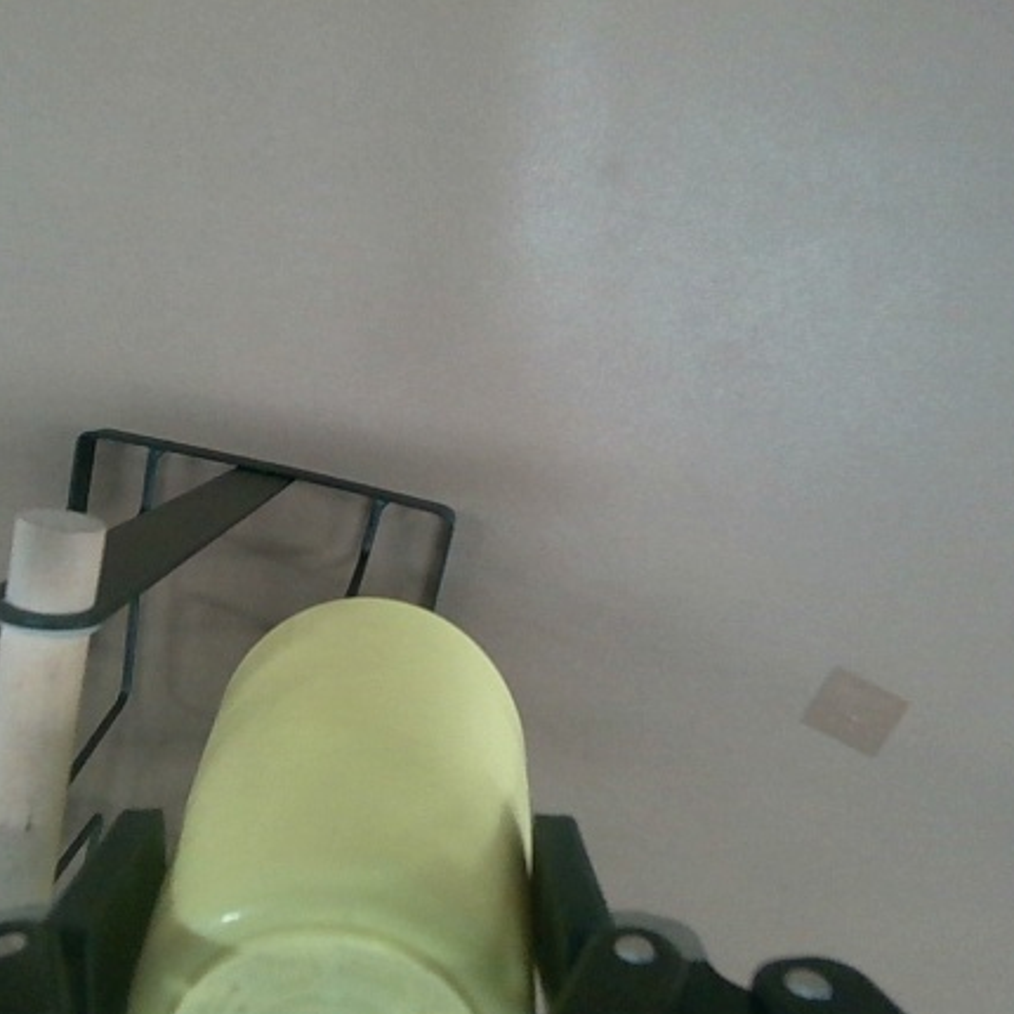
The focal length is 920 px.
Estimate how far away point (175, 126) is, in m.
0.297
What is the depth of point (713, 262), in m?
0.293
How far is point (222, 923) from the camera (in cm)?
11.9
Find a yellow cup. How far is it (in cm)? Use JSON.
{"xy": [338, 944], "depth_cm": 11.5}
